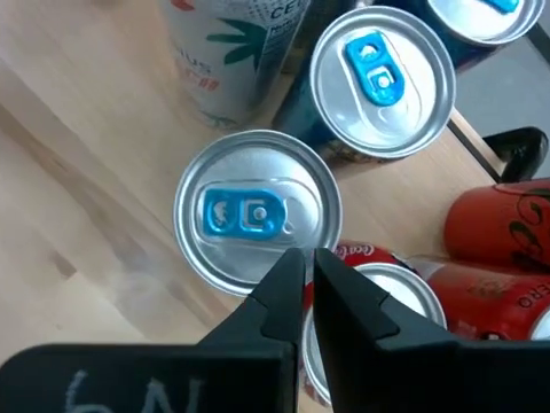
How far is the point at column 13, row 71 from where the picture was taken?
22.9 cm
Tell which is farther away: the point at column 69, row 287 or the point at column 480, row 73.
The point at column 480, row 73
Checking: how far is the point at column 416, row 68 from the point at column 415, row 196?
15.5 cm
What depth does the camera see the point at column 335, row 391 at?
8.1 cm
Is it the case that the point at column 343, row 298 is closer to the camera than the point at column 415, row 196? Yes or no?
Yes
